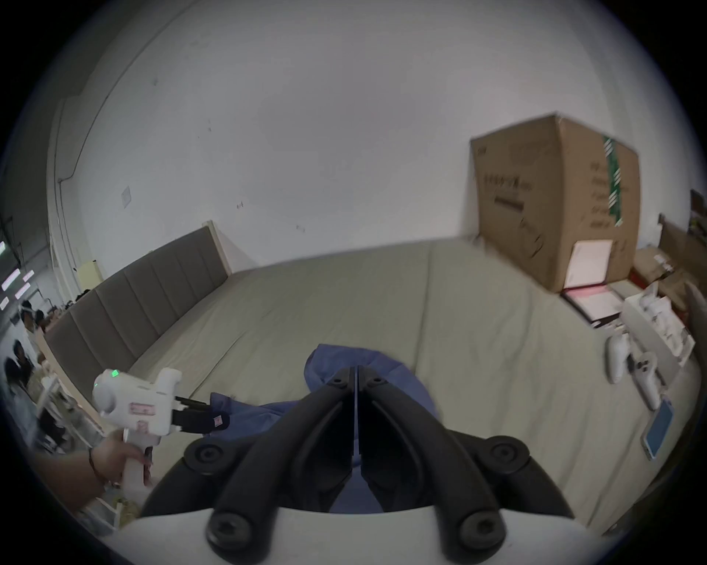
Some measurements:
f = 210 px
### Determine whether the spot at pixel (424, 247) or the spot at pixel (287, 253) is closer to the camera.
The spot at pixel (424, 247)

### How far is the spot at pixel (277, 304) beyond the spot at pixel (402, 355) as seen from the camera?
0.308 meters

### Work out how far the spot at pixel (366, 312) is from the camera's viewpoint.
0.547 meters

